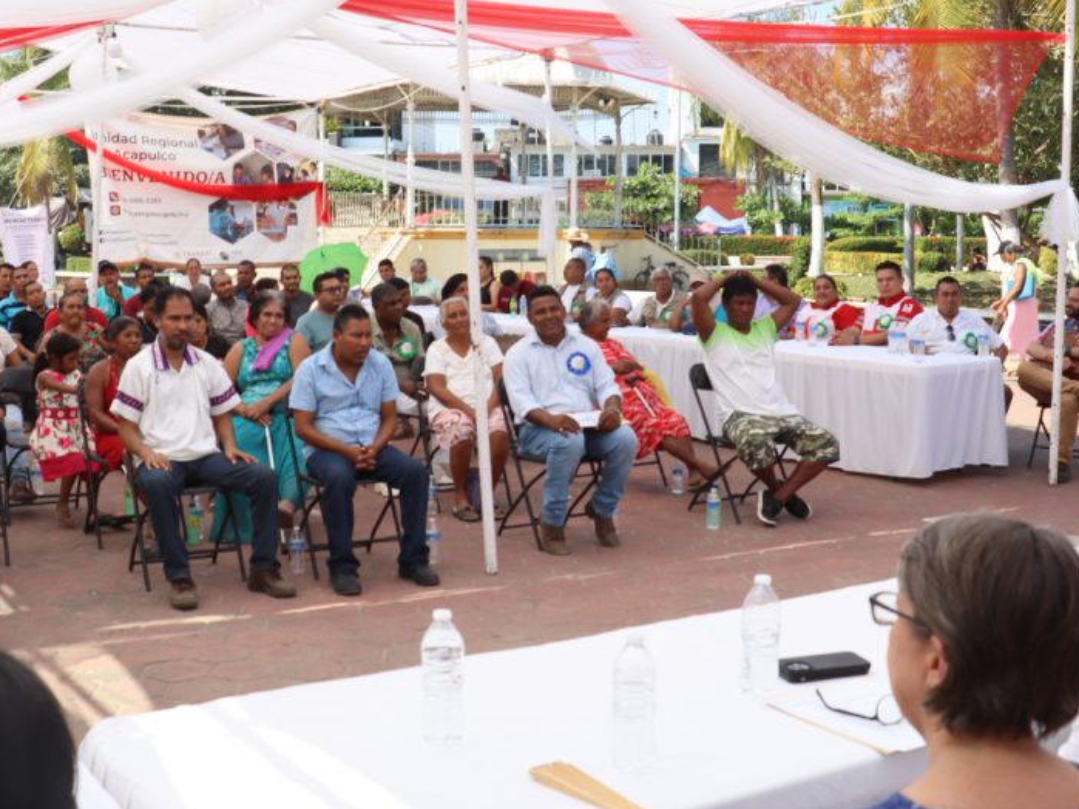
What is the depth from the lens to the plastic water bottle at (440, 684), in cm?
253.5
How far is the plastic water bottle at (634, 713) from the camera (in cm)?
245.9
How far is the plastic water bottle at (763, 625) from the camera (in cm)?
285.8
